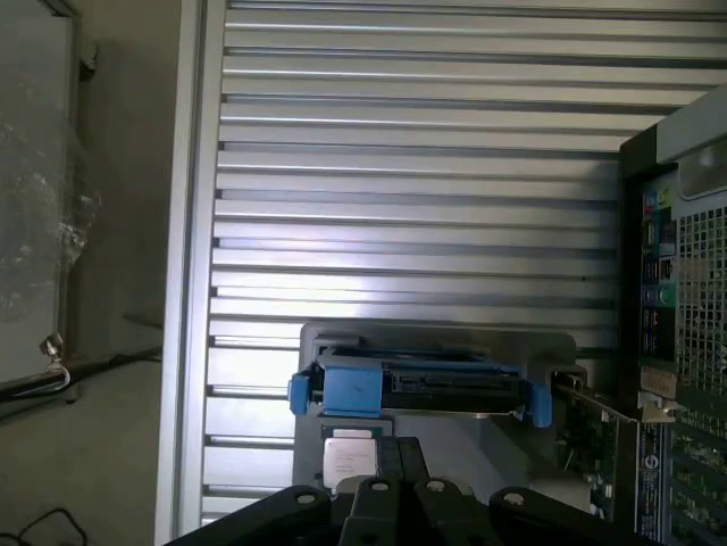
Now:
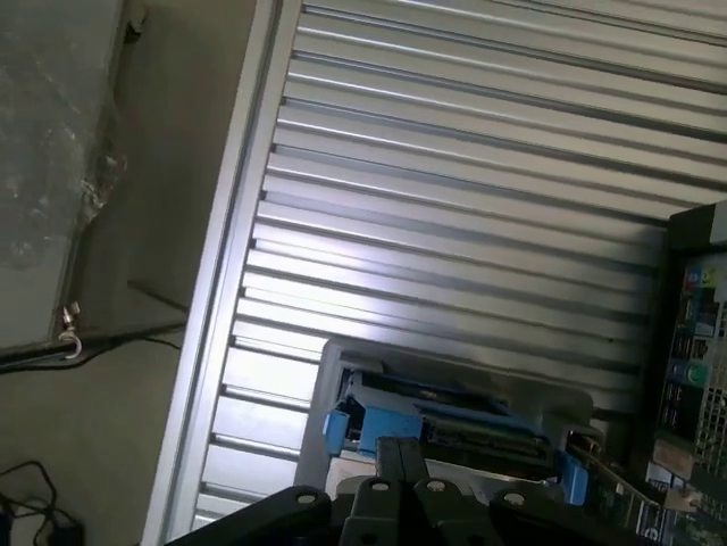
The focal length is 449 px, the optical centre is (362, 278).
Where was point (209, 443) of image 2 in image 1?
[205, 445]
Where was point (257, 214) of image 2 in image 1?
[215, 213]
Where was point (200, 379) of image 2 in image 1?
[186, 383]
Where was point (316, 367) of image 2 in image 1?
[297, 354]
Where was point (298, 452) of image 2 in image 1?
[292, 440]
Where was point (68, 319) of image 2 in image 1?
[53, 351]
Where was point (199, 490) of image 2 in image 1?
[202, 493]
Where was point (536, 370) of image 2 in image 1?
[515, 320]
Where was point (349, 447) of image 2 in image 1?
[319, 412]
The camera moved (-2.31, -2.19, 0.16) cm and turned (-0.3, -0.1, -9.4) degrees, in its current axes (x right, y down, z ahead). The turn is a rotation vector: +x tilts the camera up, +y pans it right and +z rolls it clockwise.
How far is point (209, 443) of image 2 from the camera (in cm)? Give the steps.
In image 1: (205, 445)
Lens distortion: small
With the camera's turn undone = (205, 445) rotated by (0.3, 0.1, 9.4) degrees = (181, 415)
Shift in x = 181 − 209 = -28 px
Pixels from centre = 181 − 362 = -181 px
Depth = (focal length × move right − pixels from centre × move ahead) / shift = (449 × (-2.31) − (-181) × 0.16) / (-28) = (-1037.19 − (-28.96)) / (-28) = -1008.23 / (-28) = 36.0 cm
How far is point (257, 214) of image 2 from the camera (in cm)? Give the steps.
In image 1: (215, 213)
Lens distortion: small
With the camera's turn undone = (215, 213) rotated by (0.3, 0.1, 9.4) degrees = (229, 188)
Shift in x = 229 − 257 = -28 px
Pixels from centre = 229 − 362 = -133 px
Depth = (focal length × move right − pixels from centre × move ahead) / shift = (449 × (-2.31) − (-133) × 0.16) / (-28) = (-1037.19 − (-21.28)) / (-28) = -1015.91 / (-28) = 36.3 cm
